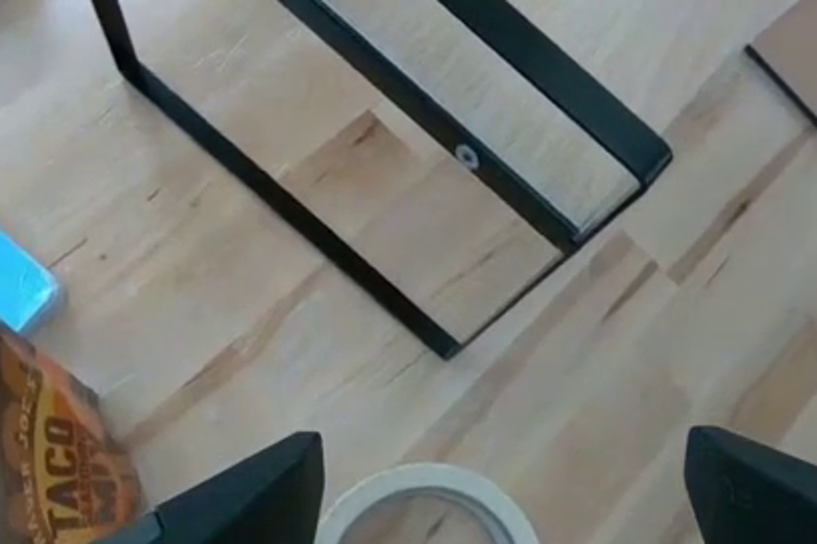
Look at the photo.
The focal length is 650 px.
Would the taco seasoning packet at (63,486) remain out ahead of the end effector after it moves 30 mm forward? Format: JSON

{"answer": true}

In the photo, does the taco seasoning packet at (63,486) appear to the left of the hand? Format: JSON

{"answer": true}

